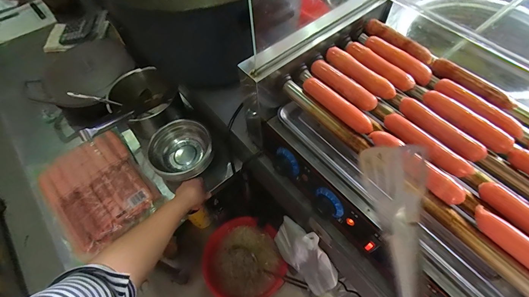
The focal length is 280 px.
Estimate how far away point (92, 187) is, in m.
0.67
